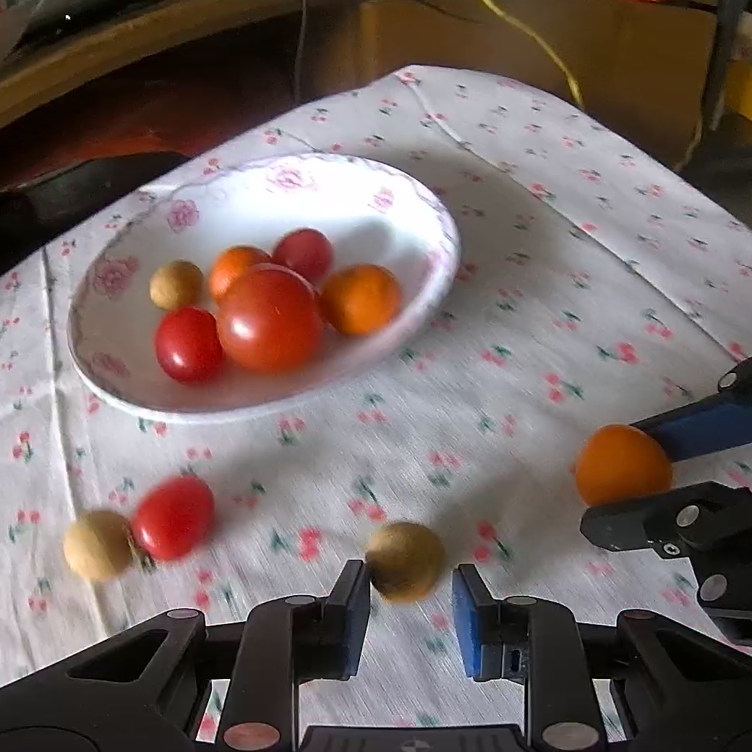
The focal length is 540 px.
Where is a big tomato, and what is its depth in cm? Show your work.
Location: (270, 319)
Edge pixels: (217, 332), (321, 308)
Apparent span = √((321 - 217)² + (332 - 308)²) = 107 px
Actual span ≈ 4.0 cm
Distance from the camera = focal length × actual span / apparent span = 540 × 4.0 / 107 = 20.2 cm
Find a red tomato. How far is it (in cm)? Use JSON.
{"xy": [173, 517], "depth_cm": 16.9}
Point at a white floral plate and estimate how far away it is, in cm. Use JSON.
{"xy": [416, 203], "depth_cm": 24.4}
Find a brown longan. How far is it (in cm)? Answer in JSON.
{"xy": [98, 544], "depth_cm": 16.3}
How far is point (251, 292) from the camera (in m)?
0.188
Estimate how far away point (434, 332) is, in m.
0.238
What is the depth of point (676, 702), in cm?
6.2
